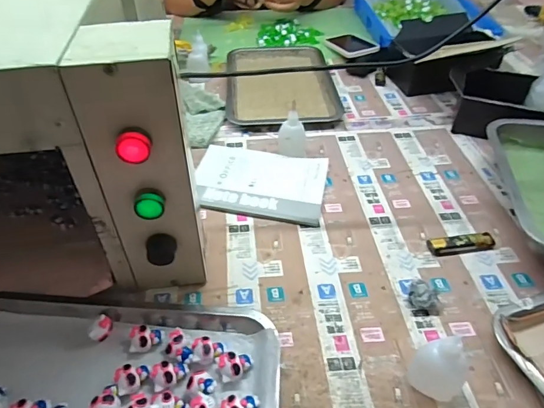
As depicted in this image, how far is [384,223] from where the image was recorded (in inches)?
21.76

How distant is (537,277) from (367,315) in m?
0.207

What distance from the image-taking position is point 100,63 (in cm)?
27.7

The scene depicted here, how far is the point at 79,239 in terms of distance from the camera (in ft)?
1.629

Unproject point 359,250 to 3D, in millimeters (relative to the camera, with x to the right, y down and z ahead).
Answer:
(110, 58, 522)

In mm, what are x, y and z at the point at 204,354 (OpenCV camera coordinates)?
(-66, 146, 392)

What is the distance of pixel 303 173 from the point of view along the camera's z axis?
61.4 centimetres

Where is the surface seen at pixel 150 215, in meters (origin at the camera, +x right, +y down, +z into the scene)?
(-0.113, 0.010, 0.365)

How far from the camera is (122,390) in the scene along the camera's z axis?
370 millimetres

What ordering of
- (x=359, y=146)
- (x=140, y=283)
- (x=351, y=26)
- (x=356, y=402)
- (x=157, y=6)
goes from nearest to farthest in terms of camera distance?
(x=356, y=402) → (x=140, y=283) → (x=359, y=146) → (x=157, y=6) → (x=351, y=26)

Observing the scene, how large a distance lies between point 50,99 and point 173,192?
131 mm

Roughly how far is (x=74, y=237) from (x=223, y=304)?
0.700ft

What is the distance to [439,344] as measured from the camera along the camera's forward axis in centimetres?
36.5

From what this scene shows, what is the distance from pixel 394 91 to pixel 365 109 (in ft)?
0.277

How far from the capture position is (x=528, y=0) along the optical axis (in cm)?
97.4

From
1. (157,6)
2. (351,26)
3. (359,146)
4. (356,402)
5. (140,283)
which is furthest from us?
(351,26)

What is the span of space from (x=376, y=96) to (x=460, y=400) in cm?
54.4

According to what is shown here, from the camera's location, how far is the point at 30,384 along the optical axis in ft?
1.316

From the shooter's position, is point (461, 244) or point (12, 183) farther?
point (12, 183)

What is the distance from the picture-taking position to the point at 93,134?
31.8 cm

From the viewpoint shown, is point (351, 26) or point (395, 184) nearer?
point (395, 184)

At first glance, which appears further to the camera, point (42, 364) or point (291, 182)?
point (291, 182)

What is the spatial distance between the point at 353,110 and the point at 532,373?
488 mm
